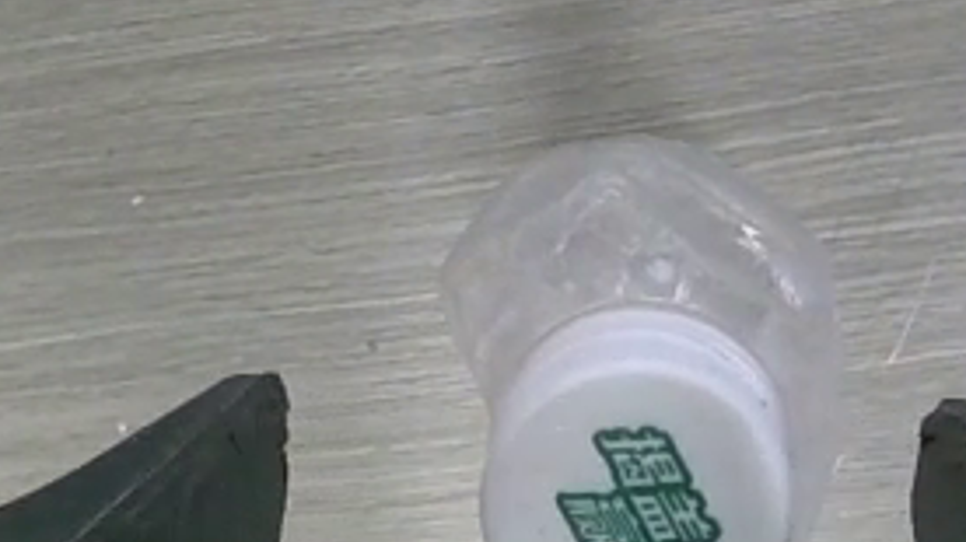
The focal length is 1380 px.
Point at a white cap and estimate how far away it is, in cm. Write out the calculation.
Position in the image: (638, 459)
Endpoints: (484, 482), (789, 482)
Span in pixels = 789 - 484 = 305 px
Physical span ≈ 2.8 cm
Distance from the camera = focal length × physical span / span in pixels = 1380 × 2.8 / 305 = 12.7 cm
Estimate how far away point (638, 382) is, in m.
0.12
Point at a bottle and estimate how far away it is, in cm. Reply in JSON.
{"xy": [638, 309], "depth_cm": 13.1}
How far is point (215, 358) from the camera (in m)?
0.34
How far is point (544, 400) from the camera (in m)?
0.12
